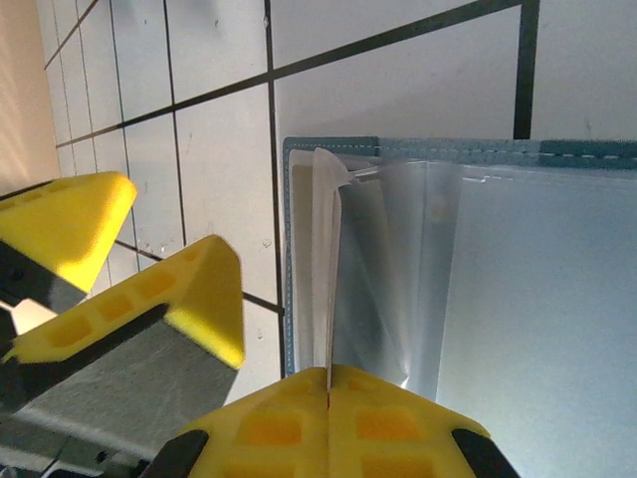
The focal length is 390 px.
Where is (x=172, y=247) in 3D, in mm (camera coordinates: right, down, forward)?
(-98, 3, 264)

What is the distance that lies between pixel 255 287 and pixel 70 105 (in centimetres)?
38.9

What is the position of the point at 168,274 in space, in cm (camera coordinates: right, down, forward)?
(-4.3, 0.9, 11.4)

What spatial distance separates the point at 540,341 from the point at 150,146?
25.9 centimetres

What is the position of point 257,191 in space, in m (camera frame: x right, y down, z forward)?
(-0.028, -0.023, 0.178)

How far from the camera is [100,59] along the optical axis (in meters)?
0.33

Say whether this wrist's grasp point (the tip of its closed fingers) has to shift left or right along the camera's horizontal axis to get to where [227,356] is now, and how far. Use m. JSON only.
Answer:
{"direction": "left", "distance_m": 0.029}

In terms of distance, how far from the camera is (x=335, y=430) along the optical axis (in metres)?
0.06

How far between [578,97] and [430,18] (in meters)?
0.04

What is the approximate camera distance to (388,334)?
121mm

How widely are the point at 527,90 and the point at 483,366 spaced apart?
6.9 cm

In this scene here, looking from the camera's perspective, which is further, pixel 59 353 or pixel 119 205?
pixel 119 205

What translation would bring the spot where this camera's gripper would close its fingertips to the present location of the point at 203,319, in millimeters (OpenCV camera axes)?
(-33, -14, 14)

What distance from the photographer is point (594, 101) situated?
0.08 meters

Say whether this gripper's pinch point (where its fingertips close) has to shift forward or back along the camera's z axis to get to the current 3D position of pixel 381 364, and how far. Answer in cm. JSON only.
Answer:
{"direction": "forward", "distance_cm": 2.7}

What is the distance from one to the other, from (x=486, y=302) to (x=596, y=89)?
5.3 centimetres

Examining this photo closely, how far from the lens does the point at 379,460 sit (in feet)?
0.19

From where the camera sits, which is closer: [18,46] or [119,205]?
[119,205]

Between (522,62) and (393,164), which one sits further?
(393,164)

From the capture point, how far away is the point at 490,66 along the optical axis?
95 millimetres

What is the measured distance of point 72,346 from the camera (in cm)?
9.4

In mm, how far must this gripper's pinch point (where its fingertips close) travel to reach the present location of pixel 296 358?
85

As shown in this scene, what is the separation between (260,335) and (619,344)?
148mm

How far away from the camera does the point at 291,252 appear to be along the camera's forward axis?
0.541ft

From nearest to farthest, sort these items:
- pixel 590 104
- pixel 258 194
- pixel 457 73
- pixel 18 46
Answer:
1. pixel 590 104
2. pixel 457 73
3. pixel 258 194
4. pixel 18 46

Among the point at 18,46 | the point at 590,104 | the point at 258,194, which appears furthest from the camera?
the point at 18,46

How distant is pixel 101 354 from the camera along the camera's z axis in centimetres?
9.0
